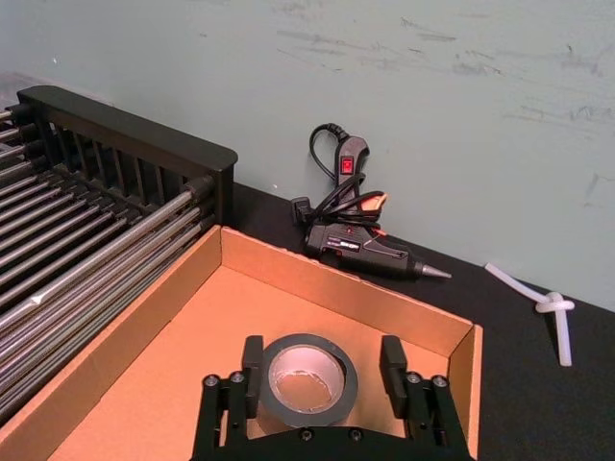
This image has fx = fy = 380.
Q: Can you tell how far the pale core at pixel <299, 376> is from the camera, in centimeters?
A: 24.2
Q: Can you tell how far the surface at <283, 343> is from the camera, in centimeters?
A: 22.9
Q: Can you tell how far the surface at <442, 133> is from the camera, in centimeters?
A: 29.4
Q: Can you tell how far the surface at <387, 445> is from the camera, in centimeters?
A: 11.7
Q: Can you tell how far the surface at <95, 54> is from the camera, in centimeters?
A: 40.0
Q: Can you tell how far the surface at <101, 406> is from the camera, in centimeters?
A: 21.2
